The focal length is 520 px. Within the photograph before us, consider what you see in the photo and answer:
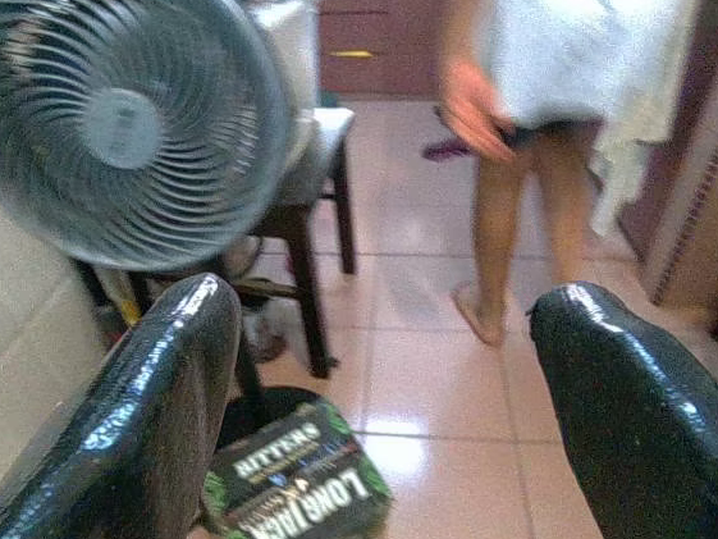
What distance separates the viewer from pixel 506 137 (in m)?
0.761

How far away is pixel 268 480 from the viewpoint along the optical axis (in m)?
0.707

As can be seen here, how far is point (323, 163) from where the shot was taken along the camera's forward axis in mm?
874

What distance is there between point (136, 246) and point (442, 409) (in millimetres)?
686

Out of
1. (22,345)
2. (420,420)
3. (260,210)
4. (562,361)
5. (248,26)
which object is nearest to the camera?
(562,361)

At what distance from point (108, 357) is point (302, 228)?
73.7cm

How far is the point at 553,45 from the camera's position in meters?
0.680

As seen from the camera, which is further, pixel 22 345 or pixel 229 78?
pixel 22 345

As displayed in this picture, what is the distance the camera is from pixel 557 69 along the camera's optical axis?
2.278ft

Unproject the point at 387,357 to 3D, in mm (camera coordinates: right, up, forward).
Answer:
(56, -178, 1051)

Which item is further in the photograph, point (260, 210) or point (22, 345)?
point (22, 345)

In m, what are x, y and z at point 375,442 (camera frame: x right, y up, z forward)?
(0.029, -0.304, 0.910)

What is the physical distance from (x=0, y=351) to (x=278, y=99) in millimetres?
632

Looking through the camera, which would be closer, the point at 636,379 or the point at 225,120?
the point at 636,379

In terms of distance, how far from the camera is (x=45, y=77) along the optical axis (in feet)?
1.181

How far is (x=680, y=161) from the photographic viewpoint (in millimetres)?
1051

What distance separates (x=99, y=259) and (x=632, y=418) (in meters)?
0.433

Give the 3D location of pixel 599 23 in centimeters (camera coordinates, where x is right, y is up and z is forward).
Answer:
(30.0, 30.7, 65.3)

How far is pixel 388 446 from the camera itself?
2.971 feet

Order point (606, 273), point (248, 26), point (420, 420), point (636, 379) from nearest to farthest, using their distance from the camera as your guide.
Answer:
1. point (636, 379)
2. point (248, 26)
3. point (420, 420)
4. point (606, 273)

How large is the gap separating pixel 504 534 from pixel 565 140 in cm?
64.3

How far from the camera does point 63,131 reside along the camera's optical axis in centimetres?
37.6

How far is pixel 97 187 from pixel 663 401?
1.376ft
